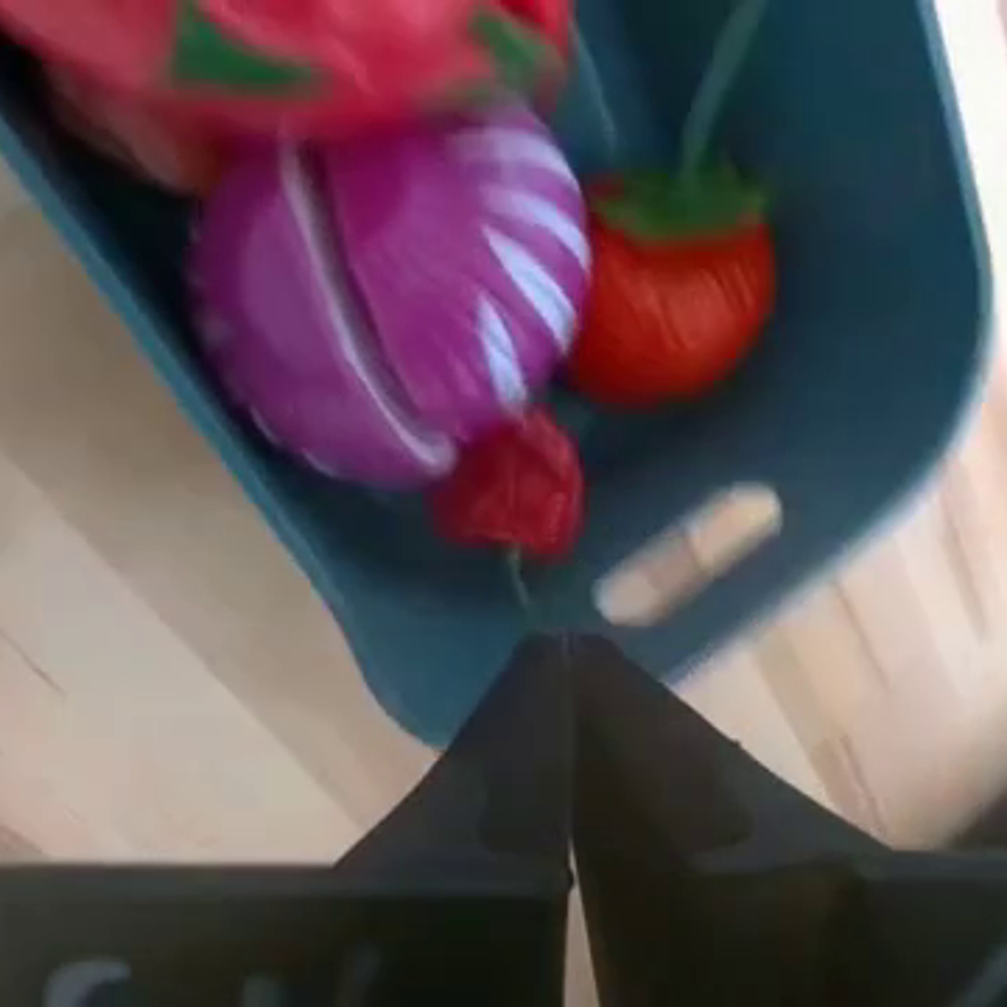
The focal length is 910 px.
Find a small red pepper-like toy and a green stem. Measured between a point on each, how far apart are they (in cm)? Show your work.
Small red pepper-like toy: at (504, 502), depth ≈ 13.4 cm
Green stem: at (709, 85), depth ≈ 13.5 cm
Difference across the image ≈ 7.0 cm
Depth difference = 13.5 − 13.4 = 0.1 cm
Total distance = √(difference across the image² + depth difference²) = √(7.0² + 0.1²) = 7.0 cm
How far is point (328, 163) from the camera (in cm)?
10.6
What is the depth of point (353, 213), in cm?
10.6
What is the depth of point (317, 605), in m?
0.165
